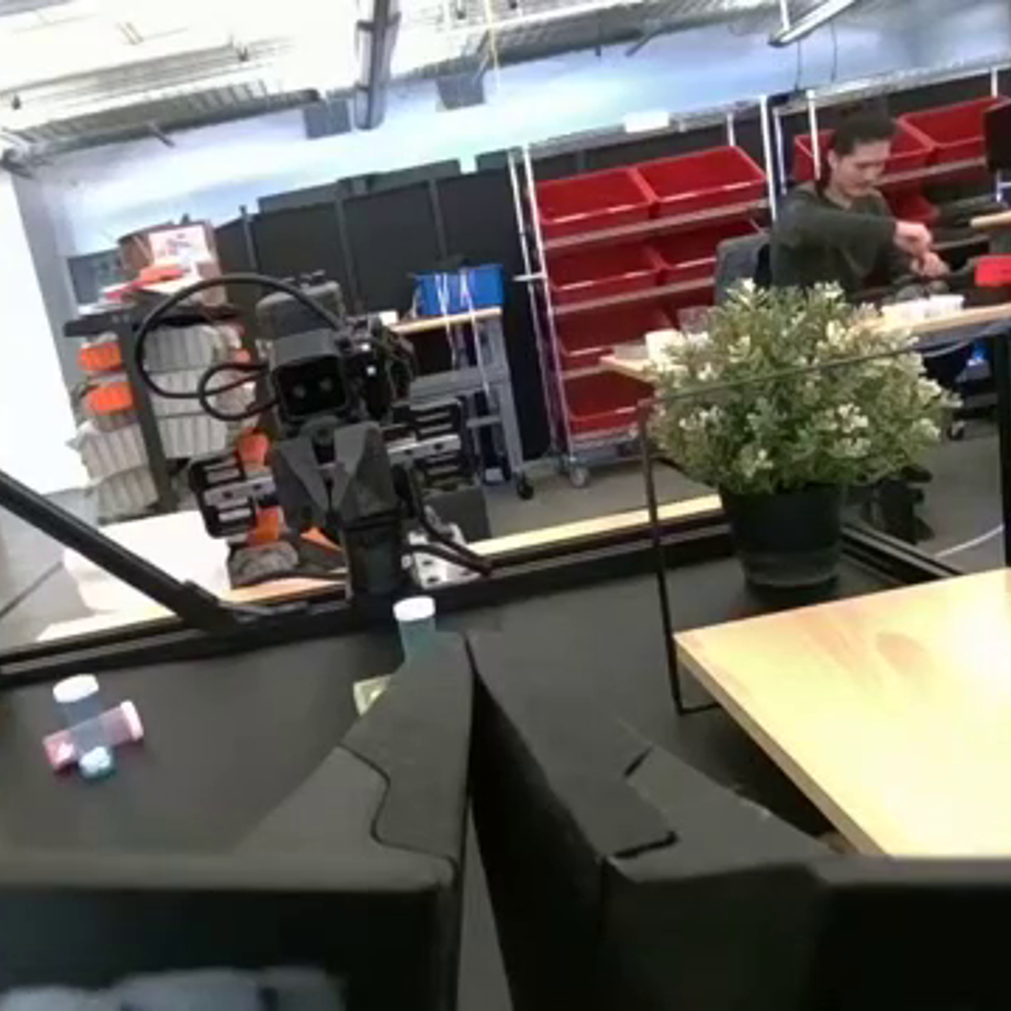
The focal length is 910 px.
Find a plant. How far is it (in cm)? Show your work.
Pixel: (776, 422)
Edge pixels: (797, 488), (809, 289)
Size in pixels = √((809 − 797)² + (488 − 289)²) = 199 px
Physical size ≈ 13.9 cm
Depth = focal length × physical size ÷ size in pixels = 910 × 13.9 ÷ 199 = 63.6 cm
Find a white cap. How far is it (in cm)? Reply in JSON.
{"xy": [77, 686], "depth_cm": 58.8}
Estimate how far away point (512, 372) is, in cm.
428.9
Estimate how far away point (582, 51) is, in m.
4.54
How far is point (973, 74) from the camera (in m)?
4.17
